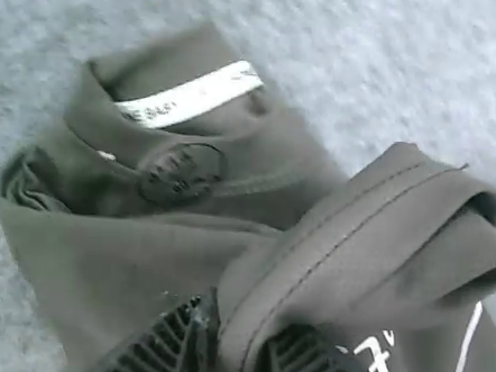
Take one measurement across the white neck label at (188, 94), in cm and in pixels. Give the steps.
Real size ≈ 1.2 cm
Opposite edges: (185, 82), (196, 116)
Size in pixels = √((196 - 185)² + (116 - 82)²) = 36 px
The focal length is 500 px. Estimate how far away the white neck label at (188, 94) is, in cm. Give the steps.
Distance from the camera = focal length × real size / size in pixels = 500 × 1.2 / 36 = 16.7 cm
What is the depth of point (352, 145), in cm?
20.5
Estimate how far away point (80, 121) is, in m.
0.168
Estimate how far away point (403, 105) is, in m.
0.207
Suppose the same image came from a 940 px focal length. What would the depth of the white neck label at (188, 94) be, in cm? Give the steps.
Distance from the camera = focal length × real size / size in pixels = 940 × 1.2 / 36 = 31.3 cm
